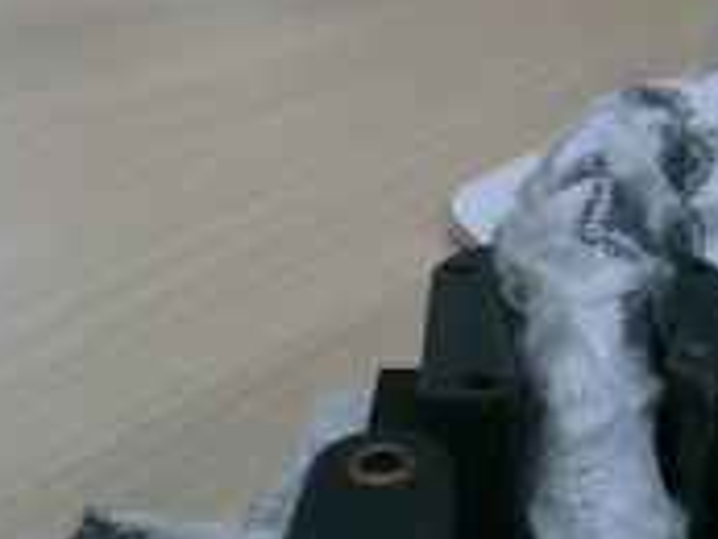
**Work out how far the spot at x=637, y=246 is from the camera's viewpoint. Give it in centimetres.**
9.6

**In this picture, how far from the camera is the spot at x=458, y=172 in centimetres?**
36.4

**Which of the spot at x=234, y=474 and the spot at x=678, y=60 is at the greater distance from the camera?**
spot at x=678, y=60

